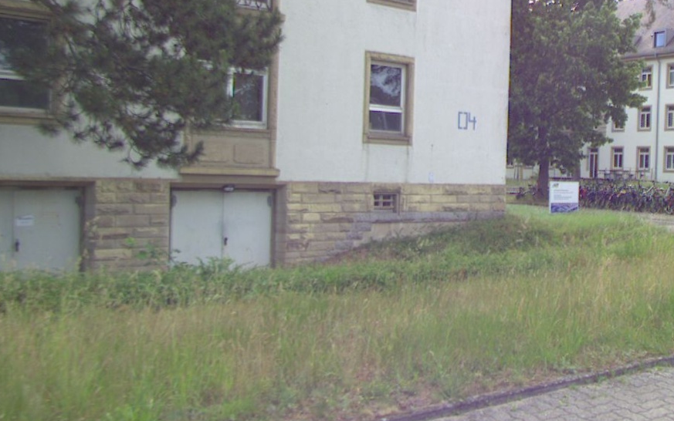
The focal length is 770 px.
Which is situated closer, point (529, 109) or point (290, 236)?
point (290, 236)

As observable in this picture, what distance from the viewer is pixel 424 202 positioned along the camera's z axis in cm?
2052

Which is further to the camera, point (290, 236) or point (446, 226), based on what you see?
point (446, 226)

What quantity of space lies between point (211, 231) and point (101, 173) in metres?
2.77

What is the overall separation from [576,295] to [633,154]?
6335cm

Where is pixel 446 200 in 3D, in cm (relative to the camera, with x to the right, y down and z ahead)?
(304, -26, 2091)

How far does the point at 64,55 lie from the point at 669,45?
203 ft

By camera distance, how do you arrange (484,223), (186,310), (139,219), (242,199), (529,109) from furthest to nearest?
(529,109)
(484,223)
(242,199)
(139,219)
(186,310)

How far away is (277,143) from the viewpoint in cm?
1839

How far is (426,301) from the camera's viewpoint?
681 centimetres

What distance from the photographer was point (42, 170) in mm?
16031

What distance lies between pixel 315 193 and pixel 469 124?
5.14 meters

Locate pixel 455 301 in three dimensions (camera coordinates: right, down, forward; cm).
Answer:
(109, 81, 699)

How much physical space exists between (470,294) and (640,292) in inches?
64.0

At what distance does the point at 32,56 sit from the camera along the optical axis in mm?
8936

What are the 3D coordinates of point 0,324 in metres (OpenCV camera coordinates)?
(-2.35, 0.78, 5.99)

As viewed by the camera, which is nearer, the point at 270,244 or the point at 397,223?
the point at 270,244

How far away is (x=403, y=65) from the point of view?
2017cm

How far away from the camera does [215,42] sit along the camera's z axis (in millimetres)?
11116

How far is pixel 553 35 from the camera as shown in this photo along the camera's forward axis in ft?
106

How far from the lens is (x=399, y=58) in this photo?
65.2ft

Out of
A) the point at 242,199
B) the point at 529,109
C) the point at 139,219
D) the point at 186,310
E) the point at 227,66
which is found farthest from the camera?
the point at 529,109

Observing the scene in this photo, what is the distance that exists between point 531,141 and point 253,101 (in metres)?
19.2
